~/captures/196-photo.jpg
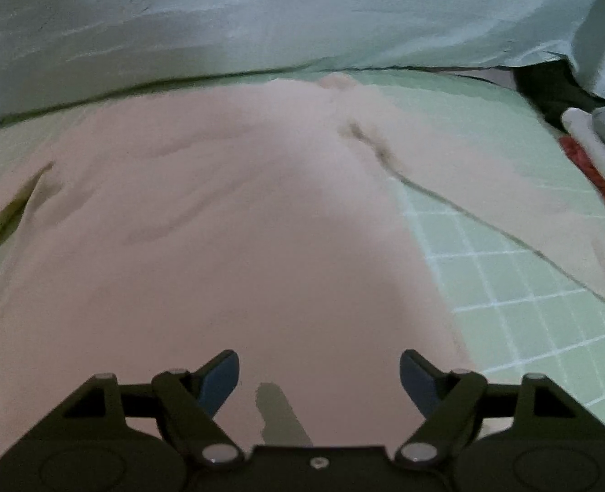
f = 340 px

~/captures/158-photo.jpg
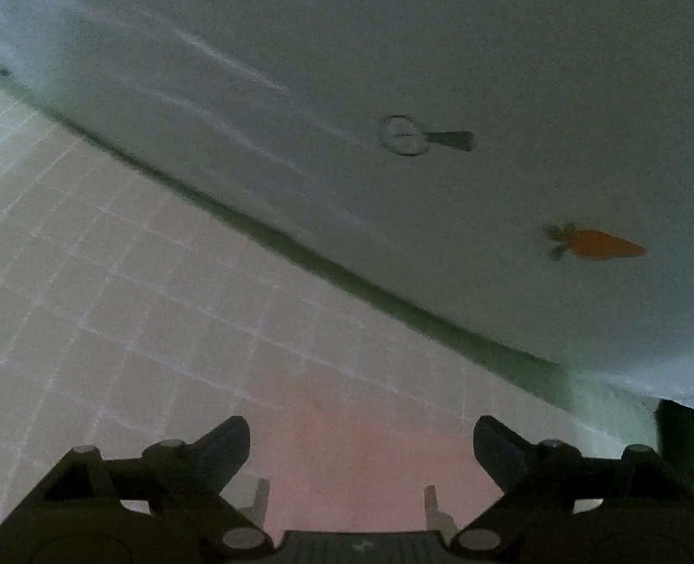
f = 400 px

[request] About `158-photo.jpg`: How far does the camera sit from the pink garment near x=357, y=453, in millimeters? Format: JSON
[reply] {"result_mm": 221}
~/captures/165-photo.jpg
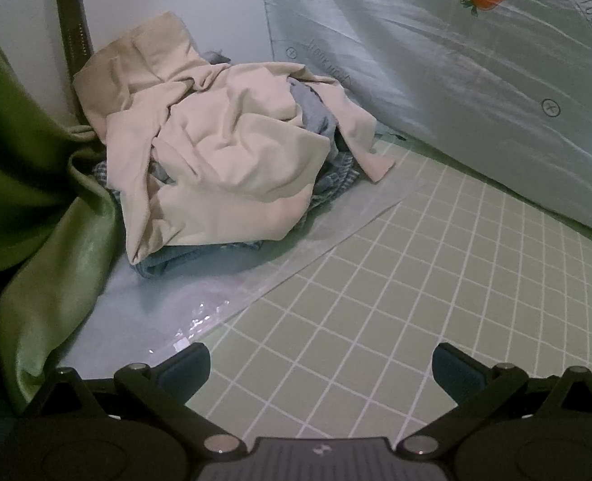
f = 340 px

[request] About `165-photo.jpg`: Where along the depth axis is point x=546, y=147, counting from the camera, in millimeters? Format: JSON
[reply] {"result_mm": 391}
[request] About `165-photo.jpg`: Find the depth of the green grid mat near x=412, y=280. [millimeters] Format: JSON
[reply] {"result_mm": 353}
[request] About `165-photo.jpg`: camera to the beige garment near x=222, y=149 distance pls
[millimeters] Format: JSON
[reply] {"result_mm": 374}
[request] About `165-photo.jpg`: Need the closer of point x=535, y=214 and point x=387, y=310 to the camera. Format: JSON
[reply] {"result": "point x=387, y=310"}
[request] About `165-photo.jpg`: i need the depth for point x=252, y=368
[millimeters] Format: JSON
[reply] {"result_mm": 285}
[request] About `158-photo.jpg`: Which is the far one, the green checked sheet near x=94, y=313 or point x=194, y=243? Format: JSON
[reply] {"result": "point x=194, y=243"}
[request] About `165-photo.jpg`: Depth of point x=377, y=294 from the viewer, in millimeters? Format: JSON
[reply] {"result_mm": 342}
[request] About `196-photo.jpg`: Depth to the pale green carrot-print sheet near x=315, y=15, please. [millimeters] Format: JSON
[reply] {"result_mm": 381}
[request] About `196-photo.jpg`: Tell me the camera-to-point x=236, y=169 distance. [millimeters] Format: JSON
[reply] {"result_mm": 293}
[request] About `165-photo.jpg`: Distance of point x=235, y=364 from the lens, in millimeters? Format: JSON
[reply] {"result_mm": 289}
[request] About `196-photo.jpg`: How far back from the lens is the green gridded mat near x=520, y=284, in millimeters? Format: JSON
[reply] {"result_mm": 222}
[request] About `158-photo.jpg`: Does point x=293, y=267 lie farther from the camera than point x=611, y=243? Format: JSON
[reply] {"result": true}
